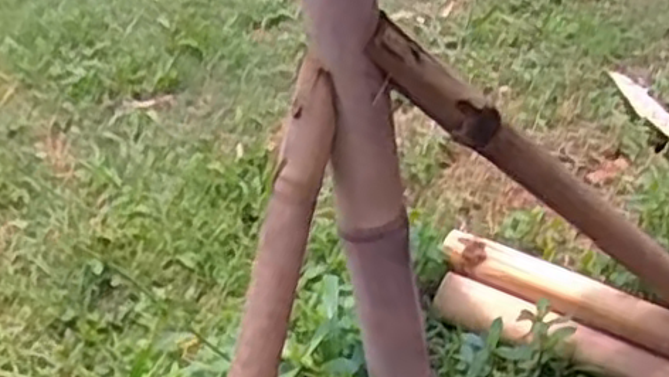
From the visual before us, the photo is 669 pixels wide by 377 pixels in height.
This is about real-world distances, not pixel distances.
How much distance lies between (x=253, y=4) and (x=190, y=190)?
76.3 cm

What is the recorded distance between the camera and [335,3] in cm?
63.9

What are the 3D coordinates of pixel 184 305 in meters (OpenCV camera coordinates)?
(-0.179, 0.146, 1.139)

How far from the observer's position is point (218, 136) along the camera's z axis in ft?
4.907

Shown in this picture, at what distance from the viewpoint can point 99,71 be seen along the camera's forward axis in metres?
1.714

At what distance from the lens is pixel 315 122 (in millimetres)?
672

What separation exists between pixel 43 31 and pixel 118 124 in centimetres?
41.7

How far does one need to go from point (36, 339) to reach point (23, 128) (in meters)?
0.564

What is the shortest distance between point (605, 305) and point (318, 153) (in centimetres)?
46.4

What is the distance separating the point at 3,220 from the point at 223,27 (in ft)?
2.149

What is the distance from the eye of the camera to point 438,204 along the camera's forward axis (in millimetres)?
1244

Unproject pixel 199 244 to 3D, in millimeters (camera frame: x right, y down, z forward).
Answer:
(-171, 75, 1208)

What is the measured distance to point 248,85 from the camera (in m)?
1.647

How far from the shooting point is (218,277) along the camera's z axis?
1173 millimetres

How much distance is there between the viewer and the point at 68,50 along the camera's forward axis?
1794mm

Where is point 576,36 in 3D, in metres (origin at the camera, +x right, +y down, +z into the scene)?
(0.463, -0.293, 1.690)

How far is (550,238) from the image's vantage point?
1.099 meters

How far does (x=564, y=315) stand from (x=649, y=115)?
529 mm
